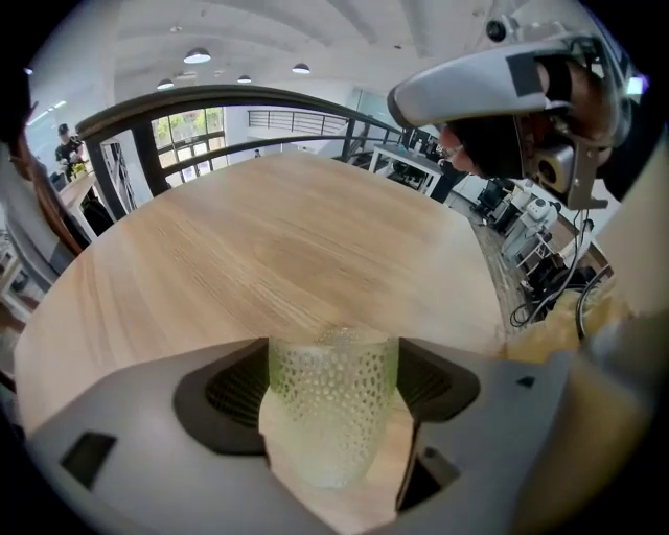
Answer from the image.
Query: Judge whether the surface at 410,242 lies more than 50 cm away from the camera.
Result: No
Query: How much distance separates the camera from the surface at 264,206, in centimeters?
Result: 27.5
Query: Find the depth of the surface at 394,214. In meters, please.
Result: 0.348
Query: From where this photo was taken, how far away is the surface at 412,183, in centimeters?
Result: 285.4
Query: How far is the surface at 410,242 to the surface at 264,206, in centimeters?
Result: 28.5
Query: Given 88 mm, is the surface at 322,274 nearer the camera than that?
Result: No
